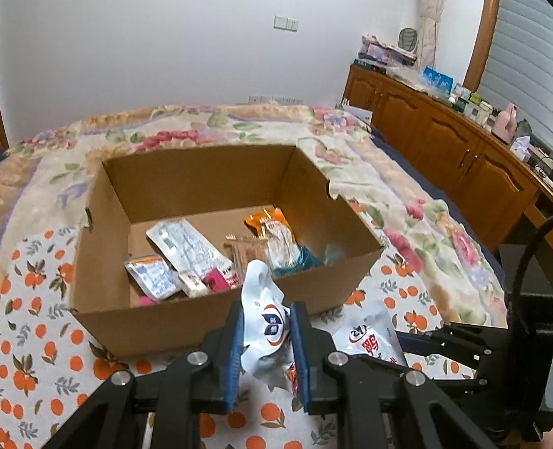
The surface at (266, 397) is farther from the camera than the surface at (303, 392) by 16.7 centimeters.
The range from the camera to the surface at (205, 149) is 35.3 centimeters.
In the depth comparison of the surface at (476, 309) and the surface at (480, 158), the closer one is the surface at (476, 309).
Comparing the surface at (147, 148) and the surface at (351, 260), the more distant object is the surface at (147, 148).
